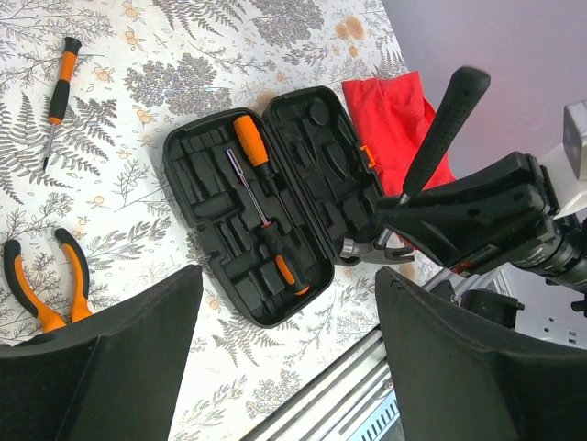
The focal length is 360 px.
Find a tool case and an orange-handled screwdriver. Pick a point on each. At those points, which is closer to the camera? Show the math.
Tool case: pixel (328, 188), depth ~ 53.0 cm
Orange-handled screwdriver: pixel (60, 98), depth ~ 34.9 cm
Depths: 34.9 < 53.0
Closer to the camera: orange-handled screwdriver
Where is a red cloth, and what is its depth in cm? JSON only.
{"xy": [392, 115], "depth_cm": 61.8}
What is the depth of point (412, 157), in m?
0.647
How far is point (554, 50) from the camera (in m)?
0.592
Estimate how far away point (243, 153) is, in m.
0.451
